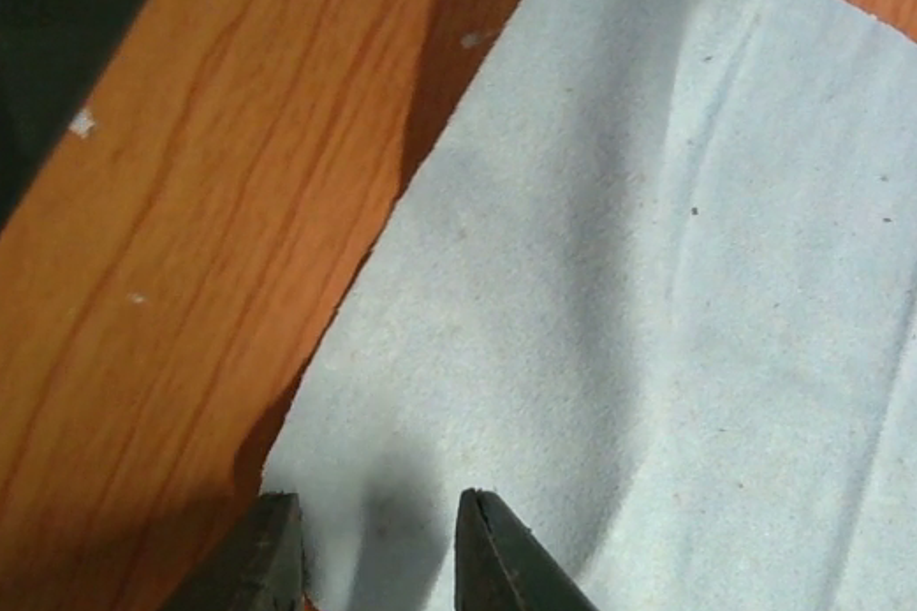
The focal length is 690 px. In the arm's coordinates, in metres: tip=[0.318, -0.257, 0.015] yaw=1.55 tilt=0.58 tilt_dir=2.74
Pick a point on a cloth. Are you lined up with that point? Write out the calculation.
Cloth: pixel (639, 312)
Going straight down, the gripper lands at: (370, 527)
Error right in the image: about 0.045 m
Error up in the image: about 0.032 m
Image right, in the arm's axes = (cos(yaw), sin(yaw)) = (cos(1.55), sin(1.55)) = (0.021, 1.000)
Image up, in the arm's axes = (-sin(yaw), cos(yaw)) = (-1.000, 0.021)
Move = error right * image right + error up * image up = 0.045 * (0.021, 1.000) + 0.032 * (-1.000, 0.021) = (-0.031, 0.046) m
Target = tip + move = (0.318, -0.257) + (-0.031, 0.046) = (0.287, -0.211) m
Distance to move = sqrt((-0.031)^2 + 0.046^2) = 0.055 m
Lined up (within 0.02 m)? 0.055 >= 0.02, so no
